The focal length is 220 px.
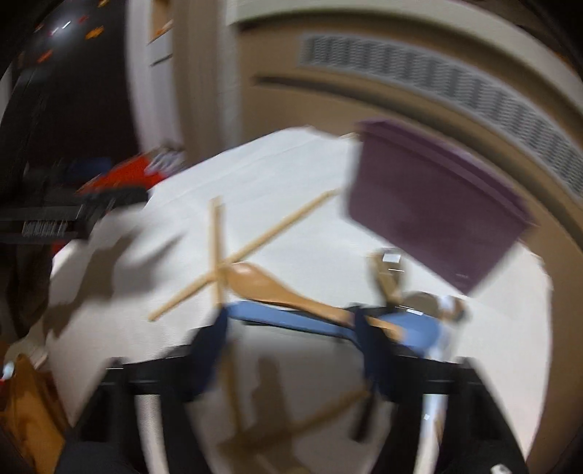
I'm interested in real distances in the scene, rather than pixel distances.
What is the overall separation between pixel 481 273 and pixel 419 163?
0.389 ft

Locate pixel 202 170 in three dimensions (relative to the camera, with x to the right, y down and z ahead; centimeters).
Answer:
(-13.0, -11.3, 29.8)

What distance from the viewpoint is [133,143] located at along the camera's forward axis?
134.1 cm

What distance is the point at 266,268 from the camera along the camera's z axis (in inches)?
7.34

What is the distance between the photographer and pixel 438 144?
0.183 meters

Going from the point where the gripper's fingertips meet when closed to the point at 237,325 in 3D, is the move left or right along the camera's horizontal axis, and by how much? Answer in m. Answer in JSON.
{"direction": "left", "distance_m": 0.039}

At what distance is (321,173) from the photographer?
0.300 metres

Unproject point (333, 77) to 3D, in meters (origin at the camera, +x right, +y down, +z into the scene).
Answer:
(0.079, -0.312, 0.319)

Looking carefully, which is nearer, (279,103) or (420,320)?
(420,320)

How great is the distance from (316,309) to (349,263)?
0.208ft

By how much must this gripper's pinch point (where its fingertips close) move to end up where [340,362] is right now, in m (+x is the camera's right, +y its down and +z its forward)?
(0.033, 0.041, 0.006)

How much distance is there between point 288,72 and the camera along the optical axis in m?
0.369

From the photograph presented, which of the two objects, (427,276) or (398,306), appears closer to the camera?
(398,306)

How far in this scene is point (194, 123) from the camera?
0.467 meters

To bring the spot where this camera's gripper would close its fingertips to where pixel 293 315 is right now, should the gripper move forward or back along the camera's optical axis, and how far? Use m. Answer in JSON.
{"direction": "forward", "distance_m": 0.021}

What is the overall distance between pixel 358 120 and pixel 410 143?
0.251m

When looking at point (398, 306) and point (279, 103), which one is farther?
point (279, 103)

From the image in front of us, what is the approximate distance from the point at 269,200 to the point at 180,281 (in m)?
0.134

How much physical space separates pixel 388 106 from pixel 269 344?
0.386 meters

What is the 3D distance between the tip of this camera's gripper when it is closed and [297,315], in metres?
0.024

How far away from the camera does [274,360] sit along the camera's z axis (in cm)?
13.5

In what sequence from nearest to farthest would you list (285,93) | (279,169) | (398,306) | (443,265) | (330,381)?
(330,381)
(398,306)
(443,265)
(279,169)
(285,93)

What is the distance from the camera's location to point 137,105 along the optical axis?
3.767 ft

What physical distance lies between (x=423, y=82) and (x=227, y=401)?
43.8 centimetres

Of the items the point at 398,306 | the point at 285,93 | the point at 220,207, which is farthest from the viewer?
the point at 285,93

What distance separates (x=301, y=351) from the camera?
141 millimetres

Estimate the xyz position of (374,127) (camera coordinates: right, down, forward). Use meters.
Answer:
(0.071, -0.101, 0.160)
